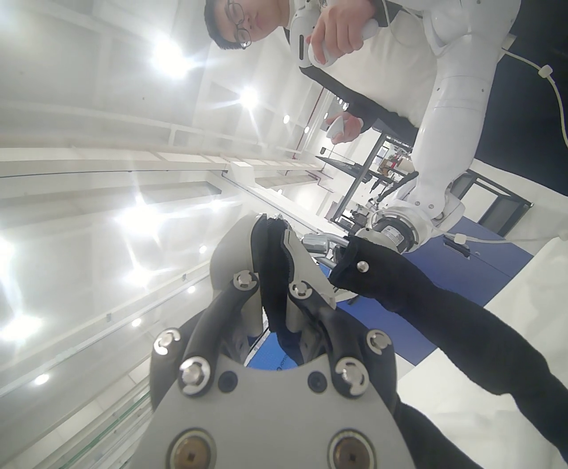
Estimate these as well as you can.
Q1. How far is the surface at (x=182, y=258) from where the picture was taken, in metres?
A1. 5.111m.

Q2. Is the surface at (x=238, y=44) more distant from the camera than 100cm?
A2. No.

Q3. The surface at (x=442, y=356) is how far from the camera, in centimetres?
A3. Around 43.7cm.

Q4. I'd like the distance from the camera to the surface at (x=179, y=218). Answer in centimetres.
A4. Estimated at 486.9cm.

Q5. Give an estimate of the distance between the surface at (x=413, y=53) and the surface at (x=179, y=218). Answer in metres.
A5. Best guess: 5.123m.

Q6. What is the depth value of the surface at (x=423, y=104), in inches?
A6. Close to 19.5in.

